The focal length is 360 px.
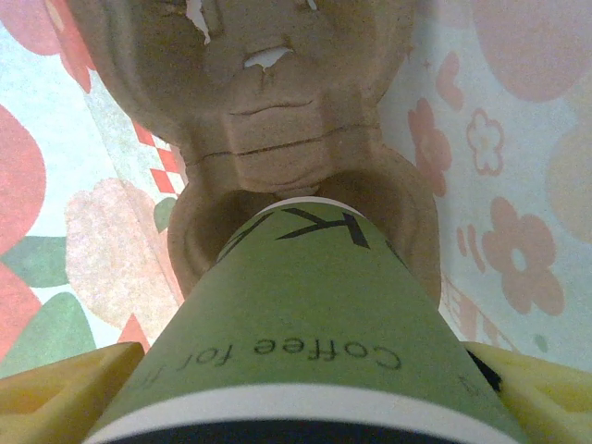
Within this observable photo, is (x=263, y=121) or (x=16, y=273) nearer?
(x=16, y=273)

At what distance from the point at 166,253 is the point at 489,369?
0.374ft

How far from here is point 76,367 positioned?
0.076 meters

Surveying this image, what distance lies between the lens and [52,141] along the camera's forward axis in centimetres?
9.8

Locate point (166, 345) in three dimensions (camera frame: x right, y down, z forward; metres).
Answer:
(-0.023, 0.022, 0.066)

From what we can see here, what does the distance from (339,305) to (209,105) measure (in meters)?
0.098

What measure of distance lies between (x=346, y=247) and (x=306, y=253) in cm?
1.1

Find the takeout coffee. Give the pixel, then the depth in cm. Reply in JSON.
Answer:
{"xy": [305, 324], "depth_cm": 6.0}

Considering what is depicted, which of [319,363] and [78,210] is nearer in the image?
[319,363]

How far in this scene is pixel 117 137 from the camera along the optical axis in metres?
0.126

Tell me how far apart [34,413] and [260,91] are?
114 mm

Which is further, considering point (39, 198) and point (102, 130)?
point (102, 130)

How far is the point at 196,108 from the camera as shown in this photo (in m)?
0.132

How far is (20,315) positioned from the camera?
8.1cm

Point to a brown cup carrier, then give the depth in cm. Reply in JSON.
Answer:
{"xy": [296, 129], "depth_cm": 13.0}

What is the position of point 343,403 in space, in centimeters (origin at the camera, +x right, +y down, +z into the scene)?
(0.7, 2.3, 4.7)

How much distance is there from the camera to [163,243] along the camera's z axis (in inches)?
5.58

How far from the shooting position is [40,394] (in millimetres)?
71

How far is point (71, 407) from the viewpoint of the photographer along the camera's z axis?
2.51 inches
